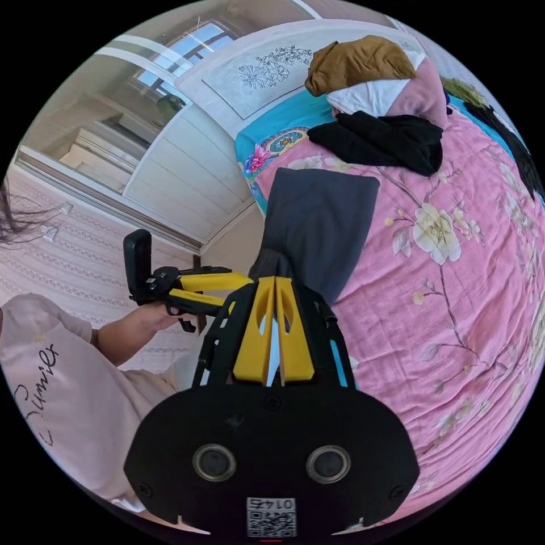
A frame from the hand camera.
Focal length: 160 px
Behind the spot at pixel (328, 357), at a greater camera distance, sits the spot at pixel (393, 252), by 0.130m.
The range from the camera to the spot at pixel (343, 314) is 0.216m.
From the lens, the spot at pixel (339, 238) is about 0.227m away.
